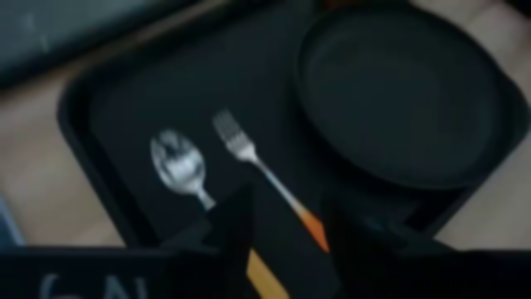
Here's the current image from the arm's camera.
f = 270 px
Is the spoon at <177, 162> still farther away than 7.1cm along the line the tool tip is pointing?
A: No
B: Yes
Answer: B
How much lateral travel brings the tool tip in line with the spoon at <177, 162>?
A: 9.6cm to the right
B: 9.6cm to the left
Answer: B
